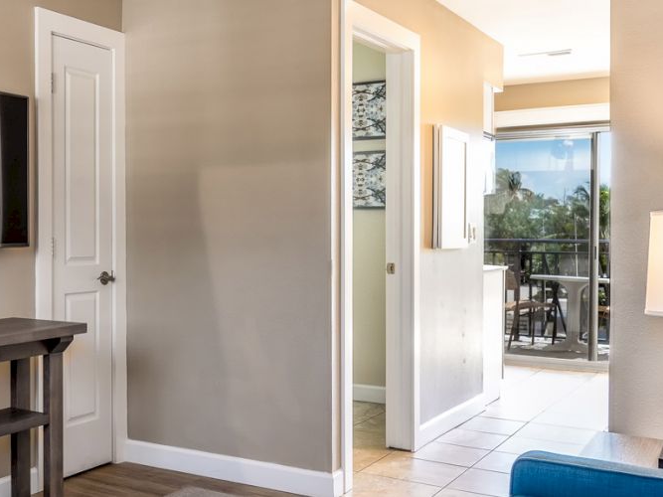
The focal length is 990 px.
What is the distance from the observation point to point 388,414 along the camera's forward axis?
4.67 m

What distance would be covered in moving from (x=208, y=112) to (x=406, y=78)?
1.05 metres

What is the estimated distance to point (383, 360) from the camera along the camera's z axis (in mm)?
5790

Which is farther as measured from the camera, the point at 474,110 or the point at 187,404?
the point at 474,110

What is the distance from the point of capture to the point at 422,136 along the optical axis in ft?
15.8

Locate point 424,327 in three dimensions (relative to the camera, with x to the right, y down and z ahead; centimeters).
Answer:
(41, 37, 477)

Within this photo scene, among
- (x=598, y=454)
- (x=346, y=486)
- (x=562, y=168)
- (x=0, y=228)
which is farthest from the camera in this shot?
(x=562, y=168)

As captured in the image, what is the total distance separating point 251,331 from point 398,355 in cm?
96

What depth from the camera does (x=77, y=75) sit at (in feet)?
12.4

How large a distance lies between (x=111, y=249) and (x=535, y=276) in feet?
14.6

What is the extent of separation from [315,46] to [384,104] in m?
1.60

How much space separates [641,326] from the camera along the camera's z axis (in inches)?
122

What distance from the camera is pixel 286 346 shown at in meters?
3.82

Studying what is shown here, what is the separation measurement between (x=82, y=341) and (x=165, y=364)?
370mm

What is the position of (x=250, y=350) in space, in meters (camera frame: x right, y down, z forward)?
(-0.32, 0.40, 3.89)

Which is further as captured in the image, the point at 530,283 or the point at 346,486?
the point at 530,283

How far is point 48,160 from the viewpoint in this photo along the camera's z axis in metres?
3.62

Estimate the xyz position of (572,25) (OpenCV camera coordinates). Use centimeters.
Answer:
(125, -119, 564)

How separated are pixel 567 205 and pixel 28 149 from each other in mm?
5006

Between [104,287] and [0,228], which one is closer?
[0,228]

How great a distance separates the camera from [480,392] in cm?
579

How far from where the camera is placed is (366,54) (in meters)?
5.39

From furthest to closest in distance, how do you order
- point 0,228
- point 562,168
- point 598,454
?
point 562,168, point 0,228, point 598,454
